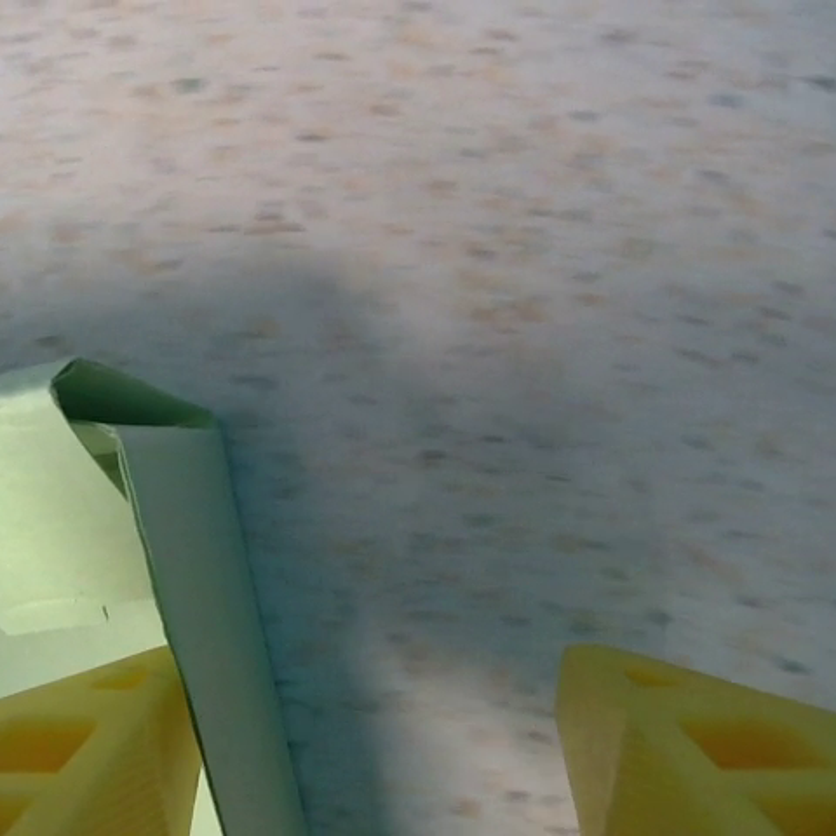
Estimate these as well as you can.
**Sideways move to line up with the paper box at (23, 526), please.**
4.8 centimetres to the left, more or less.

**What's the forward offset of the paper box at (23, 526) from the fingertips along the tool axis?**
0.7 centimetres forward.

